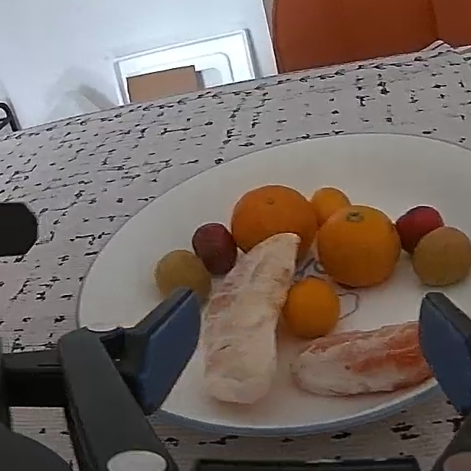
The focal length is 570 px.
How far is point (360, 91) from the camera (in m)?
0.485
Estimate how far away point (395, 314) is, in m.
0.238
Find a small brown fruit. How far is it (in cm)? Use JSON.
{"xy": [445, 252], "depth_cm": 23.9}
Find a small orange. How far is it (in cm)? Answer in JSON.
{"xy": [360, 241], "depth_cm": 24.8}
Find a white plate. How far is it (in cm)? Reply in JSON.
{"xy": [390, 172], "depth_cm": 30.8}
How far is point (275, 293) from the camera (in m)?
0.225
